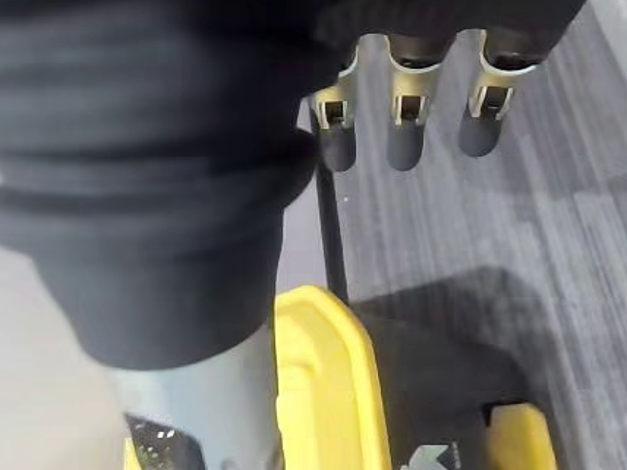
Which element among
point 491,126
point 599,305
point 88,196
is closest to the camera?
point 88,196

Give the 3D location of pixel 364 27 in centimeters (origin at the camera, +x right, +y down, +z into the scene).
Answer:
(0.8, -3.4, 7.2)

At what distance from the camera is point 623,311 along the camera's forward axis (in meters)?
0.533

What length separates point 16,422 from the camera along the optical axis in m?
0.430

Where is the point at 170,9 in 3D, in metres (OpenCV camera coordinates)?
(-0.013, -0.021, 0.042)

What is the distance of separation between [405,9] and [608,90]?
698 mm

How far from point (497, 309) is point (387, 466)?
1.429ft

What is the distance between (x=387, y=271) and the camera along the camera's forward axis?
2.690 ft

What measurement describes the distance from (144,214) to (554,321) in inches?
25.73

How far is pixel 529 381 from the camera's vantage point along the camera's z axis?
0.591 m

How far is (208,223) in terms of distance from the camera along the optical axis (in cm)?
5.1

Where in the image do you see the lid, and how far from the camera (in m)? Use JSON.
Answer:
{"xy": [333, 463], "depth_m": 0.285}

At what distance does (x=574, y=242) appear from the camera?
0.592 meters

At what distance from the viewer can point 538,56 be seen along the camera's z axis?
107mm

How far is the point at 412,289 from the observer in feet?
2.528

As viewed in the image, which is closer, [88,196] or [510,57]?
[88,196]

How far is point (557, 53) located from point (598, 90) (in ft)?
0.325

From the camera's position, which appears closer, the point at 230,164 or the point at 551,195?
the point at 230,164
